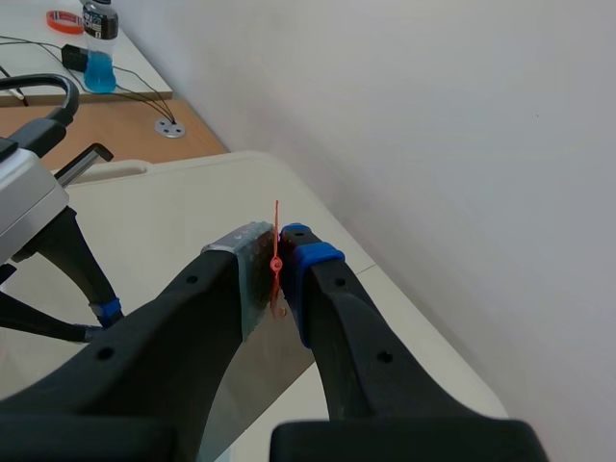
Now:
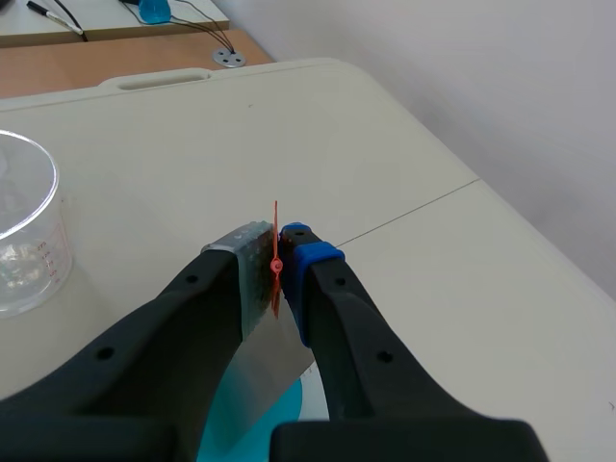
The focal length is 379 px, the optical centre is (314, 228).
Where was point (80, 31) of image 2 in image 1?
[21, 96]
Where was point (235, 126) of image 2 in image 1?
[168, 219]
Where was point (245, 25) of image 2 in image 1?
[187, 97]
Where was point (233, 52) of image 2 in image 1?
[174, 122]
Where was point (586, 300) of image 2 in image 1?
[453, 368]
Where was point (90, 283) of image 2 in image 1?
[26, 373]
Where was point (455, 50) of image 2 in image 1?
[363, 149]
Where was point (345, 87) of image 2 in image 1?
[268, 179]
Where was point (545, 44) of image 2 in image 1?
[427, 157]
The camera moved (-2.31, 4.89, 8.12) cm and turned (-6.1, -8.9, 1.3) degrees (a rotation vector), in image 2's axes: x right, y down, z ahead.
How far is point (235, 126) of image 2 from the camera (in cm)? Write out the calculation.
Same point in image 1: (168, 219)
Lens distortion: small
Without the rotation = (168, 219) rotated by (6.1, 8.9, -1.3) degrees = (231, 182)
Shift in y = 182 - 126 = 56 px
Pixels from centre = 182 - 228 = -46 px
Depth = (focal length × move down - pixels from centre × move ahead) / shift = (379 × 4.89 - (-46) × 8.12) / 56 = (1853.31 - (-373.52)) / 56 = 2226.83 / 56 = 39.8 cm
